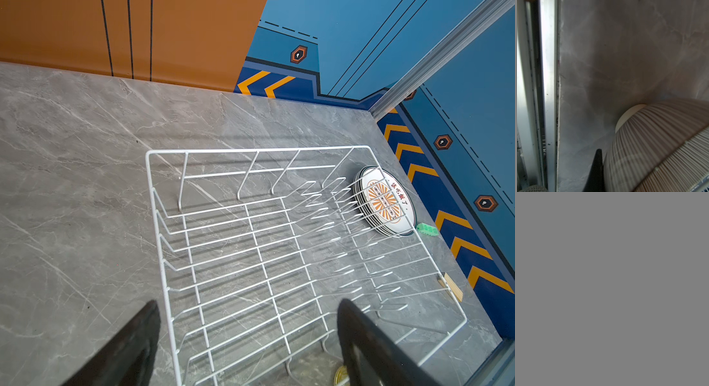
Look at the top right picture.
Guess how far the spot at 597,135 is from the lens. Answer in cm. 12.1
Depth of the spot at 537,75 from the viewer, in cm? 8.0
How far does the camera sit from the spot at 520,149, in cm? 10.4
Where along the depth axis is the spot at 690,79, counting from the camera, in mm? 117
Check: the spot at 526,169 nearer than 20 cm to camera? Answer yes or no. Yes.
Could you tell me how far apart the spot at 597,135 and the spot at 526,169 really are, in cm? 8.7
